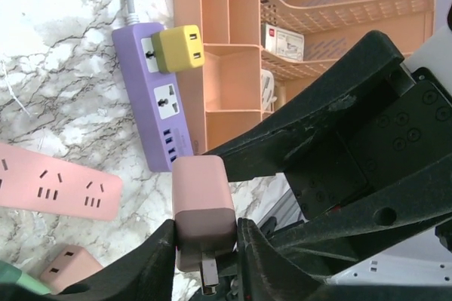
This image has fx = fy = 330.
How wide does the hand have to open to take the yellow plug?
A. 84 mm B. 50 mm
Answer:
B
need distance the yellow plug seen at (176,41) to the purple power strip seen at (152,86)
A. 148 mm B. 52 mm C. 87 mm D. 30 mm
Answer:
B
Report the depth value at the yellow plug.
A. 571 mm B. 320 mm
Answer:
B
